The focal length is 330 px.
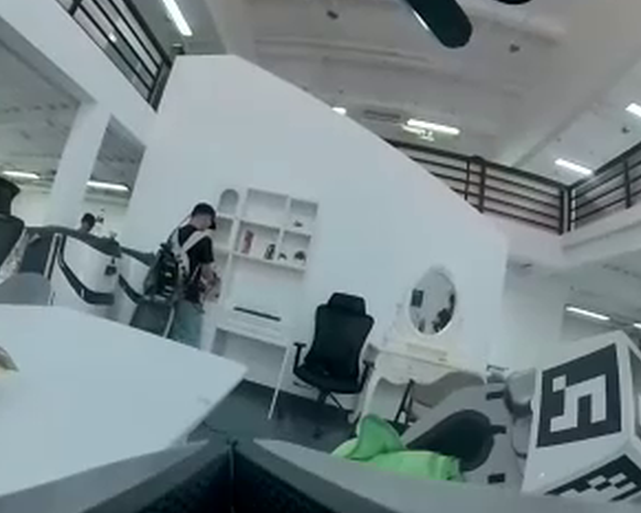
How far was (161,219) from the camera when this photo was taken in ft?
9.380

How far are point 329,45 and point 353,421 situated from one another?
5941 millimetres

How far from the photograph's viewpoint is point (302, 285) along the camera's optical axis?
284.5 cm

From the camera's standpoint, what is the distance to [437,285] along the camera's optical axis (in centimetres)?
296.5

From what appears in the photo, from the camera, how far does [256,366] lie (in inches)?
109.97

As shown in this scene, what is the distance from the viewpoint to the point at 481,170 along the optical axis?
15.570 feet

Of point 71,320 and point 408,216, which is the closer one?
point 71,320

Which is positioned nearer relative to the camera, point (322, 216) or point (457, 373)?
point (457, 373)

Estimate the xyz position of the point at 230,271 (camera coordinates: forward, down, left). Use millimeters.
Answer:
(2792, 129, 770)

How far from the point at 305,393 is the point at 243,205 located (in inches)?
68.45

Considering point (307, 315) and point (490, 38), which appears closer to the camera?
point (307, 315)

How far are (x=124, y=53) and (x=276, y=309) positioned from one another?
2.990m

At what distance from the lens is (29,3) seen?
1.370m

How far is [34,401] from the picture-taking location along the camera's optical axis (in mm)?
232

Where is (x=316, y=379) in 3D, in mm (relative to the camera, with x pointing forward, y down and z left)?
(2286, 868, 6)

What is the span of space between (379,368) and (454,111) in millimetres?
6219

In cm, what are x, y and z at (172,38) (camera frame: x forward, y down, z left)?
(482.7, -386.3, 230.3)

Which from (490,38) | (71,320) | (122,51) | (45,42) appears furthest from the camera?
(490,38)

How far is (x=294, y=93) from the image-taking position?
3.171 m

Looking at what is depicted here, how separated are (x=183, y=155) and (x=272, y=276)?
4.891ft

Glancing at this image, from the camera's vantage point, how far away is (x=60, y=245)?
168.9 cm

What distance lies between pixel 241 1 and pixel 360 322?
5.290 metres

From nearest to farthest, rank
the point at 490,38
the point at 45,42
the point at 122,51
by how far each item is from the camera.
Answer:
the point at 45,42
the point at 122,51
the point at 490,38
